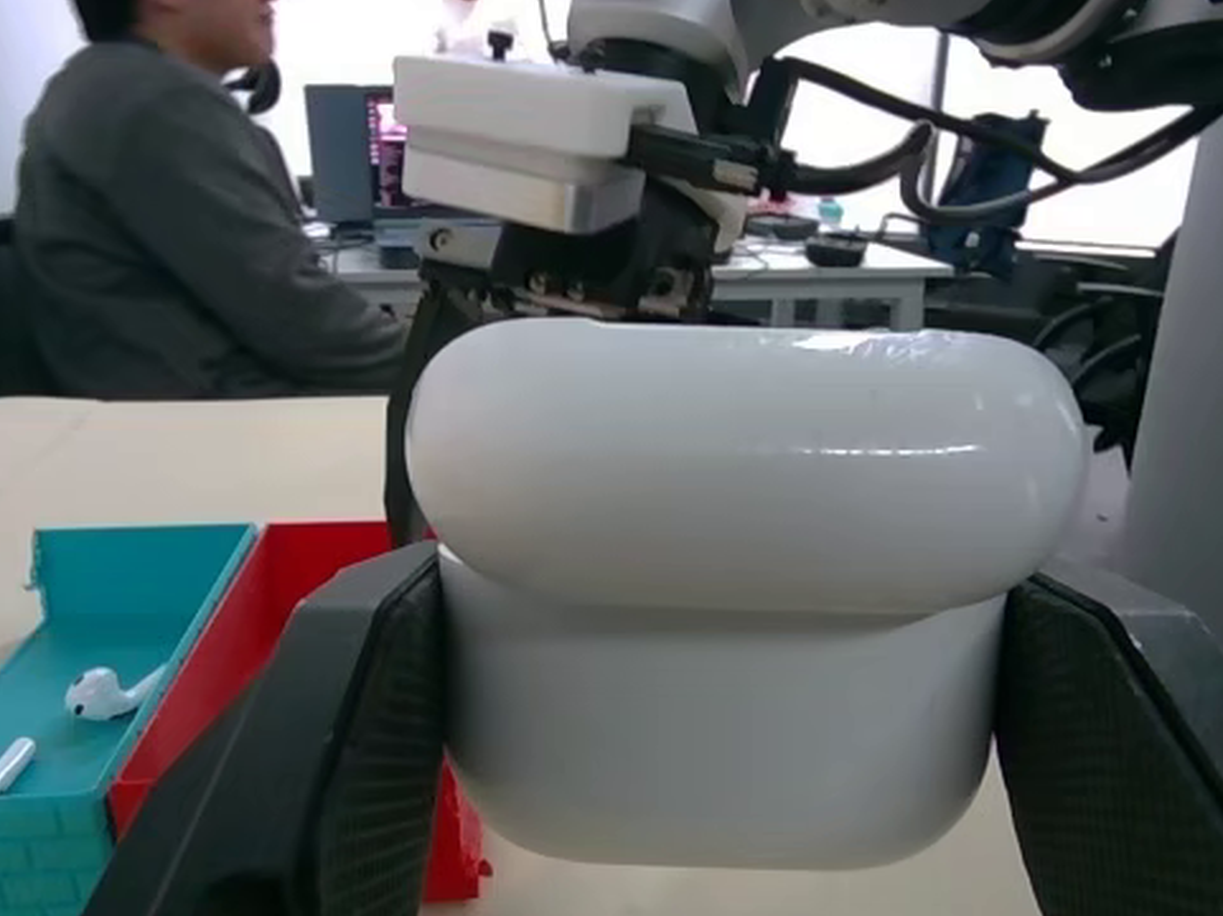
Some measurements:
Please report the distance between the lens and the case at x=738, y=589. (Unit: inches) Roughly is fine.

Roughly 3 in.

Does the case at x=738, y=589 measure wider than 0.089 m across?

no

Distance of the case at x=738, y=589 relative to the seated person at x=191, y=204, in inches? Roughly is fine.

Looks like 40 in.

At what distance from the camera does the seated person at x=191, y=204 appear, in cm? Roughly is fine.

94 cm, roughly.

